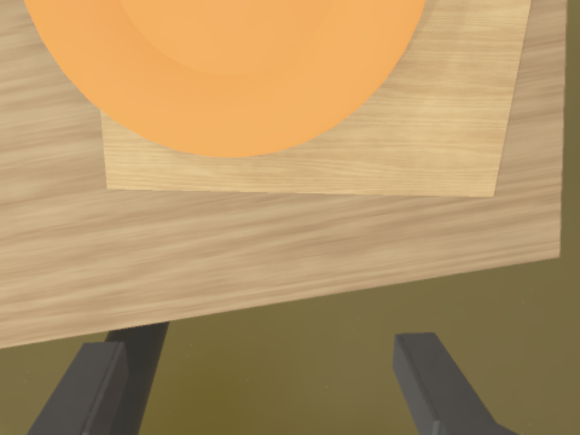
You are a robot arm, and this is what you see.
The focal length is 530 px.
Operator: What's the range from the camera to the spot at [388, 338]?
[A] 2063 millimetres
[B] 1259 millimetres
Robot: [B]
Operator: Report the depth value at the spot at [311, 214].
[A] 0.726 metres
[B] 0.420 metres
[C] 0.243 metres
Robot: [B]
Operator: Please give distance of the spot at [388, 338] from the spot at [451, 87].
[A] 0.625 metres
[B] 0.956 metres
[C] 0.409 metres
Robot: [B]
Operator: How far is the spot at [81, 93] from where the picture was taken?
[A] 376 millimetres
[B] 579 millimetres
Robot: [A]
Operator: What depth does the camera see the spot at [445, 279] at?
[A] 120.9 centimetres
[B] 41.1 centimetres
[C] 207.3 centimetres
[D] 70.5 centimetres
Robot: [A]
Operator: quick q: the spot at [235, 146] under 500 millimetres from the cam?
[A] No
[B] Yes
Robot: [B]
